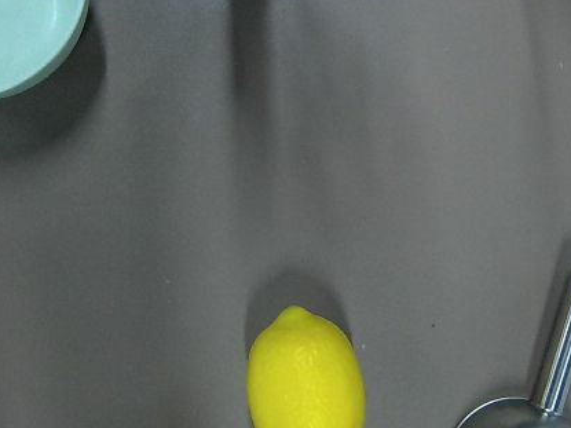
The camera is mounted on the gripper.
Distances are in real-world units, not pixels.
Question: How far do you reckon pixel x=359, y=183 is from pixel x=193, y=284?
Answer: 4.7 in

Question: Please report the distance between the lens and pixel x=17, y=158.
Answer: 15.4 in

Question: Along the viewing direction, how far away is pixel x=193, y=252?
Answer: 15.5 in

